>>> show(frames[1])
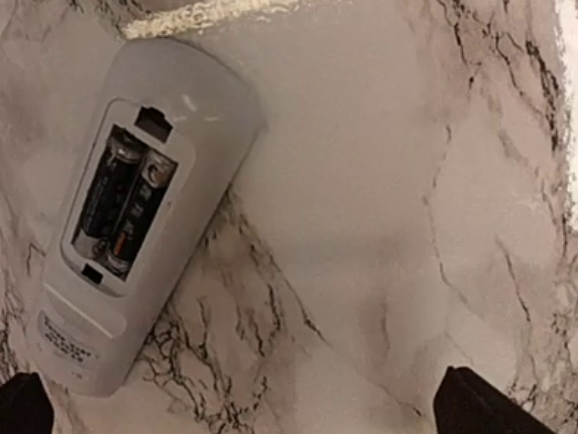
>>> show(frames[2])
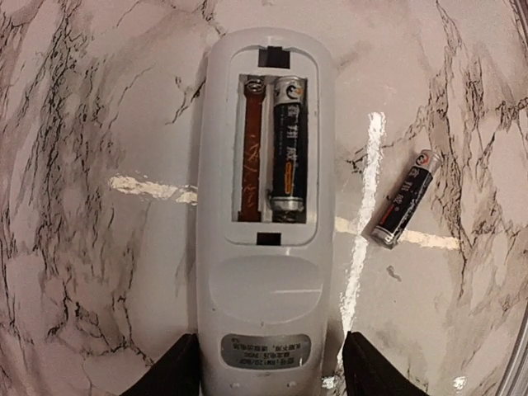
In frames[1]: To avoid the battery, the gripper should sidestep right.
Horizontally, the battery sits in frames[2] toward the right.
